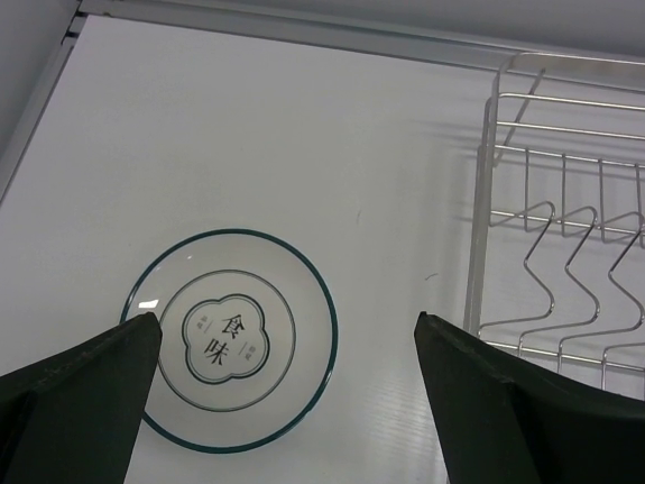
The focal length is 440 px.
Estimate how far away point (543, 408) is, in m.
0.071
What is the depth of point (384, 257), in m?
0.386
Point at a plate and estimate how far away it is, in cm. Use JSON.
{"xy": [241, 303], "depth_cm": 37.9}
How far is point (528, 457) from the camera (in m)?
0.075
